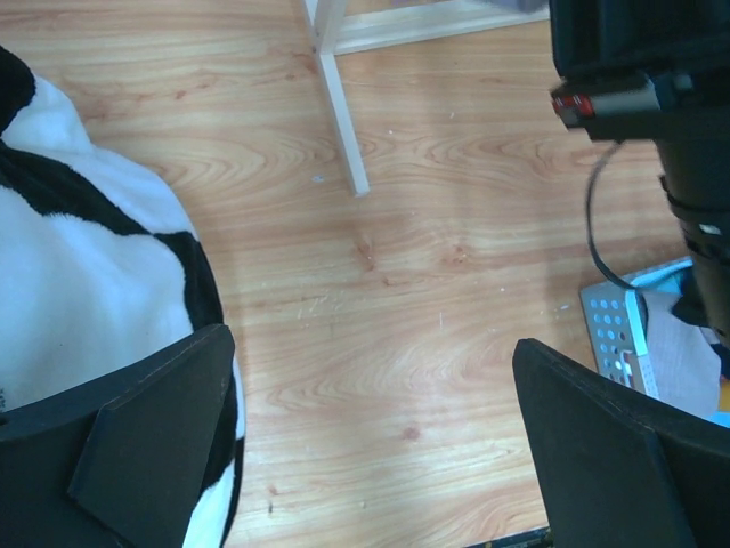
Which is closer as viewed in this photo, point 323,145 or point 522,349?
point 522,349

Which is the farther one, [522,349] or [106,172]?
[106,172]

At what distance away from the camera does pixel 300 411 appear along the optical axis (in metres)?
0.433

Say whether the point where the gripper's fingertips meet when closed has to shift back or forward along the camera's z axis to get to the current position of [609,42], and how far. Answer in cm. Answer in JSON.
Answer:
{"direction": "forward", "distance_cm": 2.4}

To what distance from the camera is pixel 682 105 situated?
15.1cm

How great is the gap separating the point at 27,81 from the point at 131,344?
0.172 m

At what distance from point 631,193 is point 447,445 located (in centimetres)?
32.4

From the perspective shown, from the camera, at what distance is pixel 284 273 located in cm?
43.6

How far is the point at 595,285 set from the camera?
0.468 metres

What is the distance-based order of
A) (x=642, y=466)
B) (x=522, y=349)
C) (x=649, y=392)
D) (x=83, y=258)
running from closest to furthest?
(x=642, y=466) < (x=522, y=349) < (x=83, y=258) < (x=649, y=392)

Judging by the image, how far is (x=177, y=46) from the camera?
1.395 feet

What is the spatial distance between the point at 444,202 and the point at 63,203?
0.344m

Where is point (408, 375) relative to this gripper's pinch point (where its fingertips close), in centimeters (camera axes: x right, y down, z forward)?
(3.9, 7.3, 30.6)

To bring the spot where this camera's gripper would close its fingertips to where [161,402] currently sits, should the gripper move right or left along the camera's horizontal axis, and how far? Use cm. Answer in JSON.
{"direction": "left", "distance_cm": 4.4}

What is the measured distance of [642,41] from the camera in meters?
0.163

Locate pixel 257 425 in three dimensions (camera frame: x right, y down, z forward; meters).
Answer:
(-0.093, 0.130, 0.425)

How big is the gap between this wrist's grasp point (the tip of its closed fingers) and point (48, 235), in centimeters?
10.4

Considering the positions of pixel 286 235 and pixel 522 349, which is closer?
pixel 522 349

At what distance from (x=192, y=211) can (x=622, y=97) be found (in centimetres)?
34.8

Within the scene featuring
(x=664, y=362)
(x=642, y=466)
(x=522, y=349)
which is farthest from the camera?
(x=664, y=362)

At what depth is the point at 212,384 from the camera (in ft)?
0.435

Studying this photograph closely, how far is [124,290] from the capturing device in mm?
180

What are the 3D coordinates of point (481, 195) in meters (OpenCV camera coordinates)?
(0.114, -0.076, 0.478)

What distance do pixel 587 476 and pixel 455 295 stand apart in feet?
1.232

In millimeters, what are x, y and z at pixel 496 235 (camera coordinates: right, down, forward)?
(129, -37, 479)

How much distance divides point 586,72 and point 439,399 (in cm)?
33.8

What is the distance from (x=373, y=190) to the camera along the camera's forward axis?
1.495 ft
